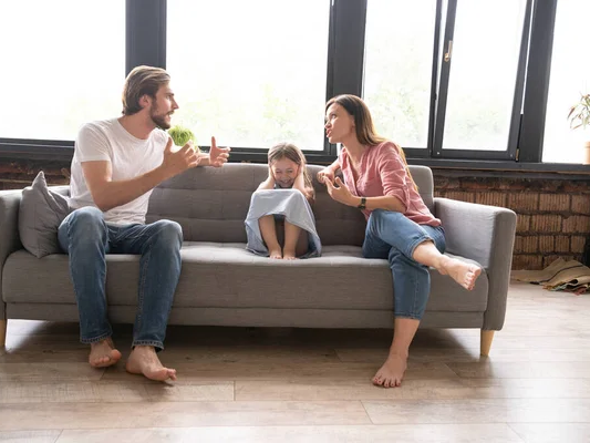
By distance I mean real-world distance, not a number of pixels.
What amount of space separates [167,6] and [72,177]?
6.40 feet

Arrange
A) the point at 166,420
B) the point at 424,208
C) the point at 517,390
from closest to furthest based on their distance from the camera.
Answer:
the point at 166,420
the point at 517,390
the point at 424,208

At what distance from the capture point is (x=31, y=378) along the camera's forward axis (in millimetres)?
1785

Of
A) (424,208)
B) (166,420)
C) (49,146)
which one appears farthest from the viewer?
(49,146)

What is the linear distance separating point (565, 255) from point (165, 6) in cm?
352

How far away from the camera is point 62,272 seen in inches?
79.7

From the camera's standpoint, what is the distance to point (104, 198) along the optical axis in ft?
6.75

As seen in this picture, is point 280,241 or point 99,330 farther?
point 280,241

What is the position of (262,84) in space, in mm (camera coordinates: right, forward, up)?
(-234, 3800, 995)

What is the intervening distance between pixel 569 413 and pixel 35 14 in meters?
3.90

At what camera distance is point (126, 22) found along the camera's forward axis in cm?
362

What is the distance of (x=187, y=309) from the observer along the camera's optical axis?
207cm

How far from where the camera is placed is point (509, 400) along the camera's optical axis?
179 centimetres

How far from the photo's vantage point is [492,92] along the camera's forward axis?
3.95 m

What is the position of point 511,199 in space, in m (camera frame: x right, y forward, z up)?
(1.65, 4.01, 0.16)

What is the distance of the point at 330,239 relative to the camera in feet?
8.92

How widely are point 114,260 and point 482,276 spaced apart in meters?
1.48

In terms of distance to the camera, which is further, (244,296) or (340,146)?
(340,146)

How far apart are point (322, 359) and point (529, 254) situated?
262 cm

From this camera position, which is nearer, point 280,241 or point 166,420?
point 166,420

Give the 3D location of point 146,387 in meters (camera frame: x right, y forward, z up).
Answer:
(-0.50, 1.76, -0.56)

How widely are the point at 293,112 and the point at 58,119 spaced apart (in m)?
1.69

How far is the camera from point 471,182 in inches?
156
